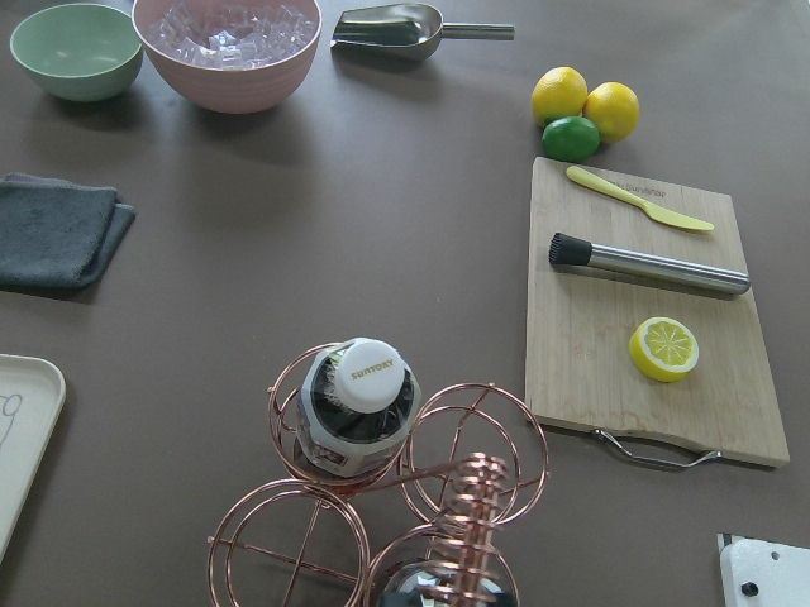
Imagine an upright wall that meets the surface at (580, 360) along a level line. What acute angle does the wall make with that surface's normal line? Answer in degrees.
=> 2
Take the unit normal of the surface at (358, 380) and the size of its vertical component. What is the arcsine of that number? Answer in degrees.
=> 73
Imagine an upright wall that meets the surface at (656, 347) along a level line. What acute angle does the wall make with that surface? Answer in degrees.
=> 86
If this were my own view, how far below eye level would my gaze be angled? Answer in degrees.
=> 56
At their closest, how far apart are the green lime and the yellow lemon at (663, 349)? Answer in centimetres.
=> 23
